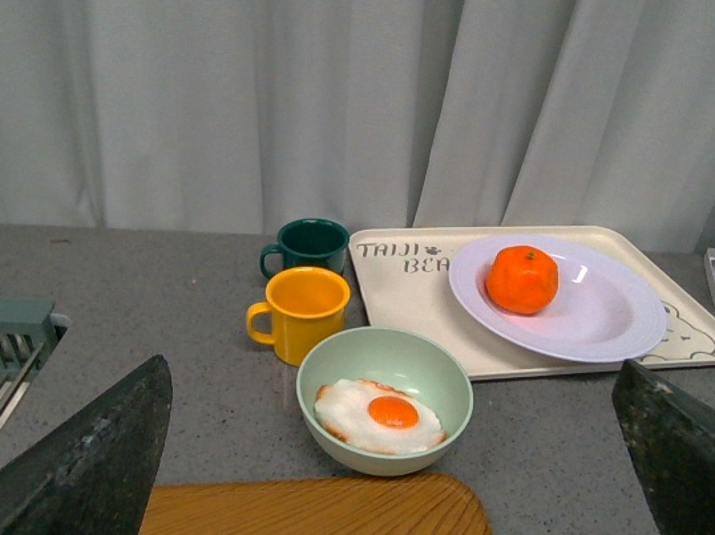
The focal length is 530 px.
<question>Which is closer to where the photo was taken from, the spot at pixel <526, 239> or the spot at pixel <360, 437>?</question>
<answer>The spot at pixel <360, 437>.</answer>
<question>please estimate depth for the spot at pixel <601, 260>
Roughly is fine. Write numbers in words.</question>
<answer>Six hundred fifty-three millimetres.</answer>
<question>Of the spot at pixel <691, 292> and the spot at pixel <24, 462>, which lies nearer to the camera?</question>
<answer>The spot at pixel <24, 462>.</answer>
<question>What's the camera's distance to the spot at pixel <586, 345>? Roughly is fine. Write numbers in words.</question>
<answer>Five hundred thirty millimetres.</answer>
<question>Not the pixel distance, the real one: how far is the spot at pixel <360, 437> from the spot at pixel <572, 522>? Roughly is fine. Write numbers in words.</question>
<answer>One hundred sixty-one millimetres.</answer>
